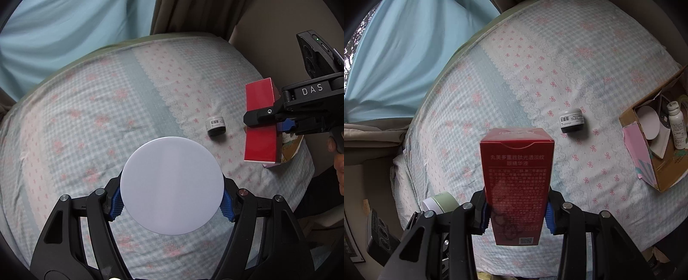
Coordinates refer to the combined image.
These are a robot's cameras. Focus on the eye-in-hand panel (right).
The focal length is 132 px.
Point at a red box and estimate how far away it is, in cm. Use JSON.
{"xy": [517, 182], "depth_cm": 7.7}
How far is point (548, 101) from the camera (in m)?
0.311
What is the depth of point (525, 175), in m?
0.075
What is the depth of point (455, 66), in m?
0.451
